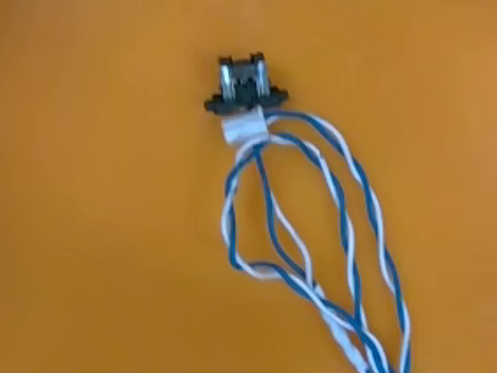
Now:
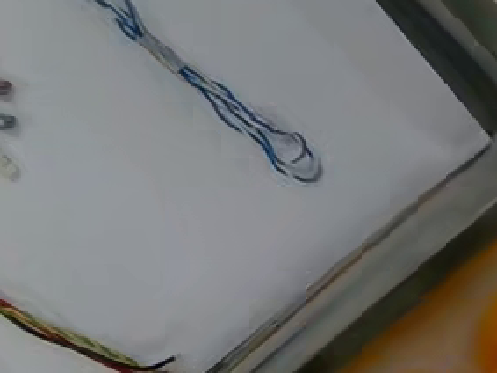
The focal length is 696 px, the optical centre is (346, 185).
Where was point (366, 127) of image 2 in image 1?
out of view
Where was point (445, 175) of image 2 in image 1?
out of view
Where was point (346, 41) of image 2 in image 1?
out of view
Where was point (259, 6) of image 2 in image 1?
out of view
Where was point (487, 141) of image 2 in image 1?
out of view
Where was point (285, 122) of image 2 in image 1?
out of view
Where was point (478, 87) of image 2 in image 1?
out of view
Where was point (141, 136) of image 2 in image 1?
out of view
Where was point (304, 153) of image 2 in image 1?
out of view
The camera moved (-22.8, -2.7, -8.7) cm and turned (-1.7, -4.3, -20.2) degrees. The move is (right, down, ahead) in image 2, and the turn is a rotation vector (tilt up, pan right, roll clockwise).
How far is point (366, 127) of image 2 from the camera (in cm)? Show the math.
Same point in image 1: out of view, so can't triangulate
Depth by eye ≈ 24.2 cm
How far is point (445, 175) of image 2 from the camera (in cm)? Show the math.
Same point in image 1: out of view, so can't triangulate
Depth by eye ≈ 24.3 cm
